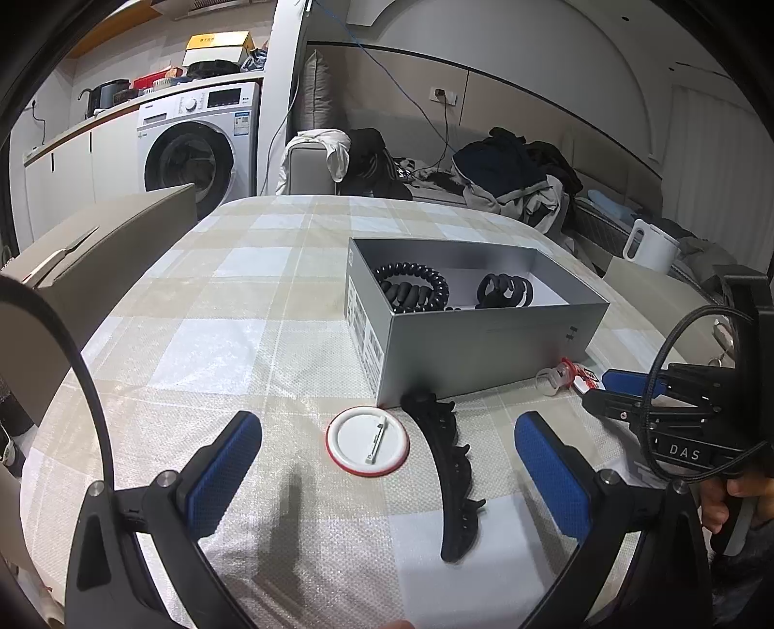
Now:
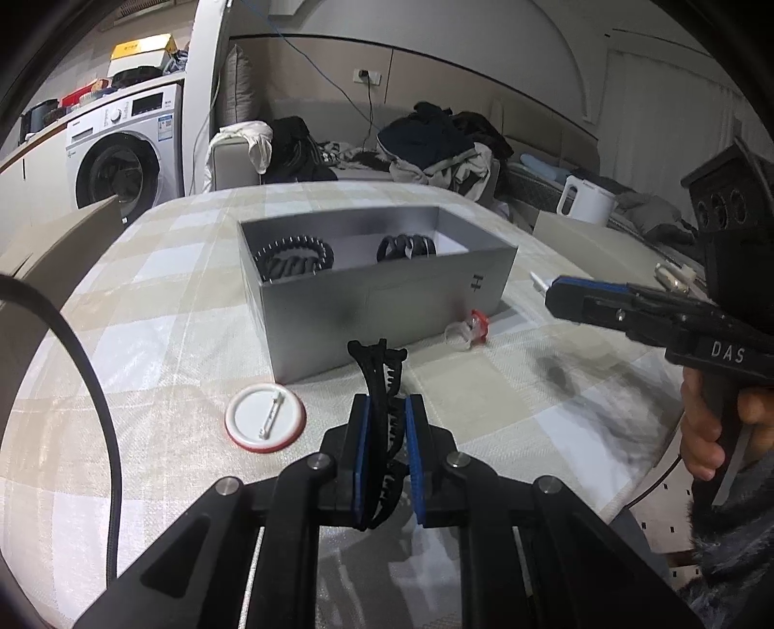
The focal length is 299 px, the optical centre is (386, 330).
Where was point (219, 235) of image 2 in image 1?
[307, 243]
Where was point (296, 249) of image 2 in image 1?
[408, 276]
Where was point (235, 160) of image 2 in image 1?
[312, 165]
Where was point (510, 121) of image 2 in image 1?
[579, 154]
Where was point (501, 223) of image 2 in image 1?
[576, 264]
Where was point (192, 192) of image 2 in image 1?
[264, 191]
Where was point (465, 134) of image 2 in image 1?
[538, 165]
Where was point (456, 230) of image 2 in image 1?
[551, 276]
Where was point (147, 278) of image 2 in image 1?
[230, 275]
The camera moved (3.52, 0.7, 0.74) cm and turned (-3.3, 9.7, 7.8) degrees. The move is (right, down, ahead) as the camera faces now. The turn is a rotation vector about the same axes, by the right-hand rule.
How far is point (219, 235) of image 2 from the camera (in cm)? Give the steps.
Same point in image 1: (307, 243)
Lens distortion: too large to triangulate
Depth by eye ~ 31.3 cm
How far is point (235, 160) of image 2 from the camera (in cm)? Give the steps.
Same point in image 1: (312, 165)
Lens distortion: too large to triangulate
Depth by eye ~ 83.5 cm
